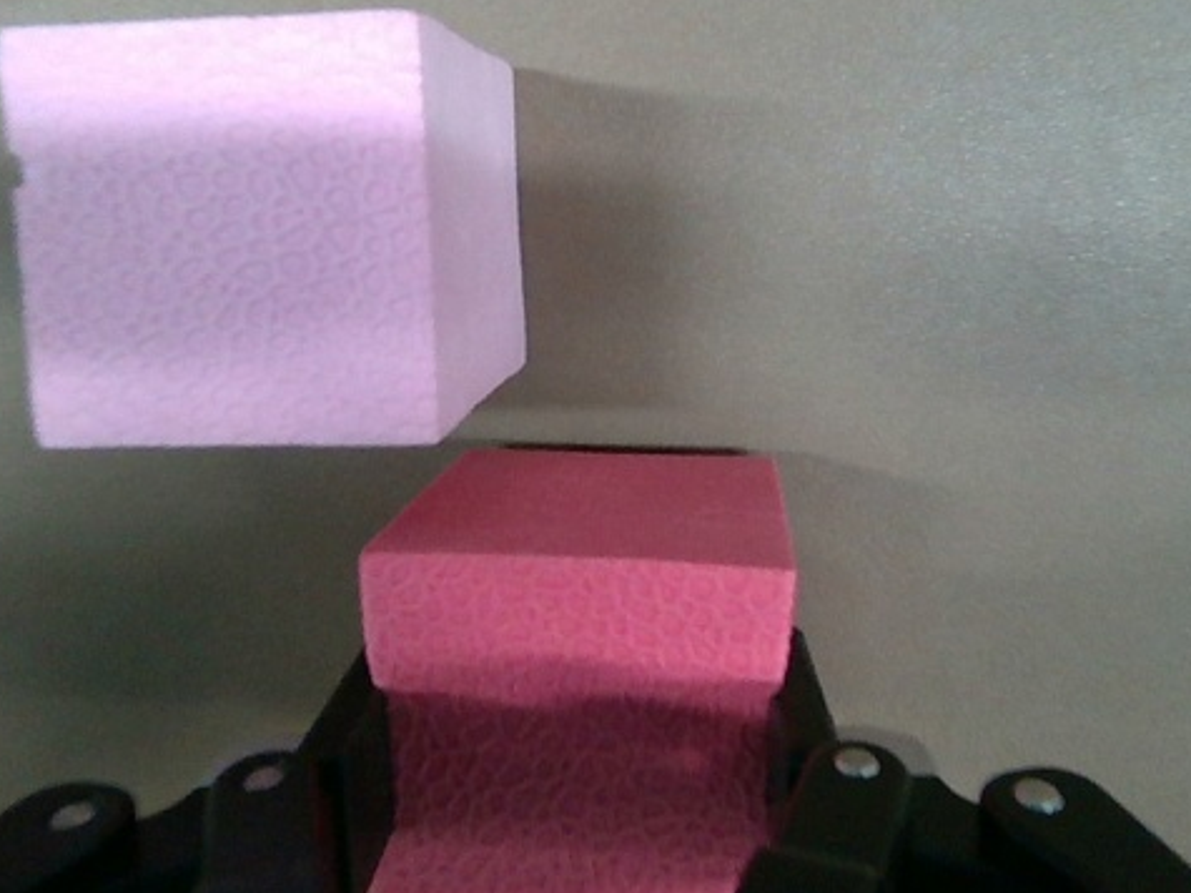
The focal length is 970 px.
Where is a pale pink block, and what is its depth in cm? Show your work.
Pixel: (257, 227)
Endpoints: (252, 18), (273, 444)
Span in pixels = sqrt((273 - 252)^2 + (444 - 18)^2) = 427 px
Actual span ≈ 5.6 cm
Depth = focal length * actual span / span in pixels = 970 * 5.6 / 427 = 12.7 cm
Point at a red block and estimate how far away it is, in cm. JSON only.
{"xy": [577, 640], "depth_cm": 12.9}
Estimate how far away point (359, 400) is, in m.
0.129
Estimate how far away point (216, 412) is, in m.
0.131
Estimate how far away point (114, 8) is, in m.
0.195
